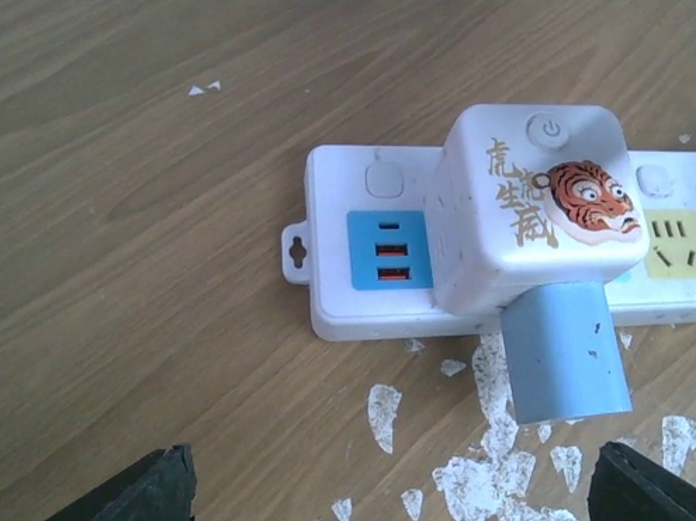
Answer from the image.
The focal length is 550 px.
From the camera's point of view, is the spot at (x=107, y=146) more than 20 centimeters away? Return a boolean.
True
Of the two, the spot at (x=637, y=444) and the spot at (x=138, y=75), which is closest to the camera?
The spot at (x=637, y=444).
Measure how far the spot at (x=401, y=131) and the spot at (x=481, y=7) are from each other. [cm]
10.3 centimeters.
